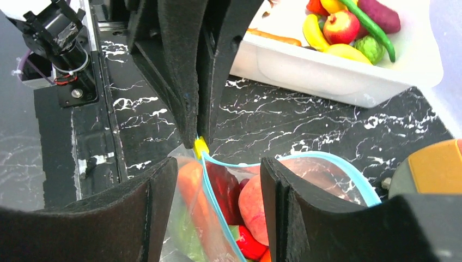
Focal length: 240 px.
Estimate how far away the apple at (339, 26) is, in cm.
49.3
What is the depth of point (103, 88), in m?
0.47
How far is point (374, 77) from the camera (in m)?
0.41
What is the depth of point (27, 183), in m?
0.39
